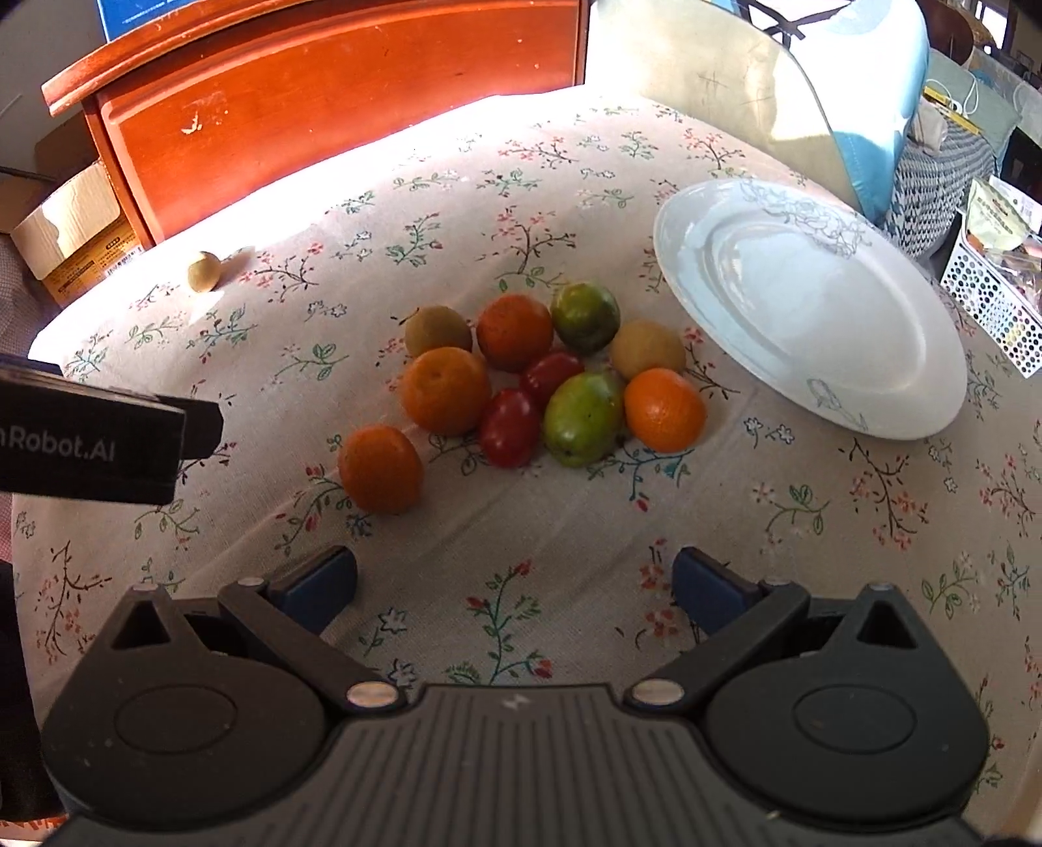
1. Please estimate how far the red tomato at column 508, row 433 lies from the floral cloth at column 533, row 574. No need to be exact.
2 inches
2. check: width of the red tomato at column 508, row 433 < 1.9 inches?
yes
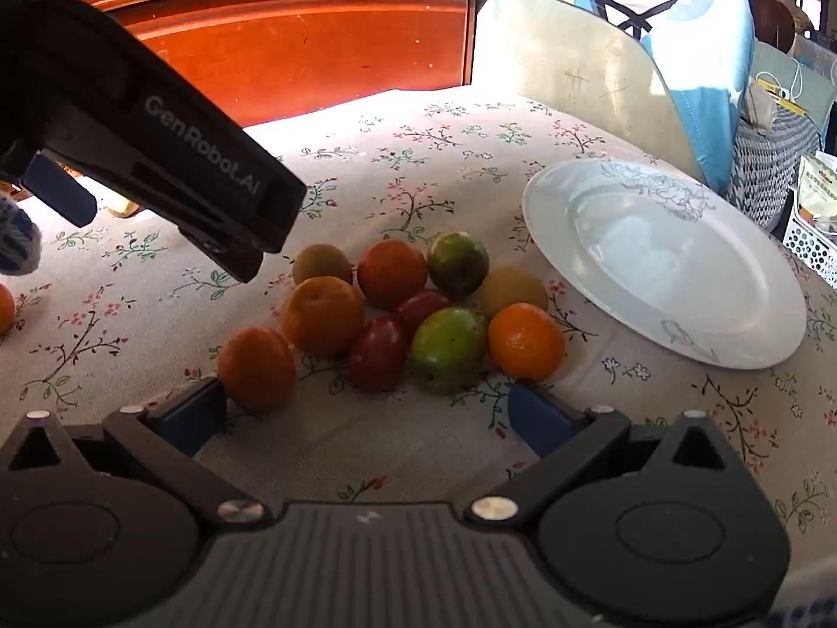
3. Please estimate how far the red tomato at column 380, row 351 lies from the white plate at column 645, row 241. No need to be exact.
7 inches
